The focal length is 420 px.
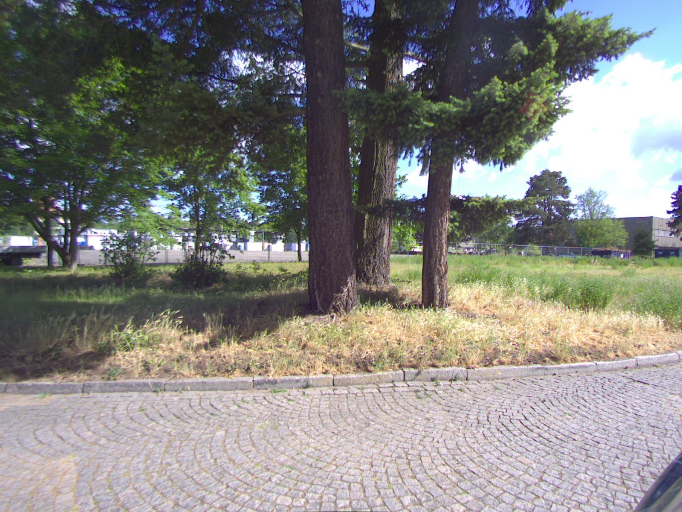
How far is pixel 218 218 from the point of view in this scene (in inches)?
1080

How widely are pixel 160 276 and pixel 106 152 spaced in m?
7.23

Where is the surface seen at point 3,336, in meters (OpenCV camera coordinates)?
(-4.57, 1.05, 5.80)

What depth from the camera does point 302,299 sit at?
730 cm

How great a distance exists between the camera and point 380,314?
6.54 meters

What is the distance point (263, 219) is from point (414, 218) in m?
19.1

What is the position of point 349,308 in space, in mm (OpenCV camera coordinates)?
(140, 798, 6673)

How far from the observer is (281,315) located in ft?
21.2

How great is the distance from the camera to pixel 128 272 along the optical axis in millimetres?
14436

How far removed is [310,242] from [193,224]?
66.0ft

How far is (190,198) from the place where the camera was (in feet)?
86.4

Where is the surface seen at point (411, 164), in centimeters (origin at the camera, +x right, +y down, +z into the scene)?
(117, -145, 695)

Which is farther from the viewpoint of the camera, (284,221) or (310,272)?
(284,221)

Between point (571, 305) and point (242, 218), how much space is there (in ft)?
62.0

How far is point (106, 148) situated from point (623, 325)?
9.89 meters

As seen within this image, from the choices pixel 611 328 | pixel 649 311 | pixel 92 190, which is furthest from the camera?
pixel 92 190

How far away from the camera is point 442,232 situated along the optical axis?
7423 millimetres

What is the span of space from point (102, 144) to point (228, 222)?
16.5 meters

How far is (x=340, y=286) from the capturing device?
260 inches

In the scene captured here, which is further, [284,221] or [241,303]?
[284,221]

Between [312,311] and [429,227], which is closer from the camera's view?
[312,311]

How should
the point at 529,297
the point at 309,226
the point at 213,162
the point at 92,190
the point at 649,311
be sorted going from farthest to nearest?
the point at 92,190 > the point at 529,297 > the point at 649,311 > the point at 309,226 > the point at 213,162

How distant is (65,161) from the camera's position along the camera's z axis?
15.9 meters
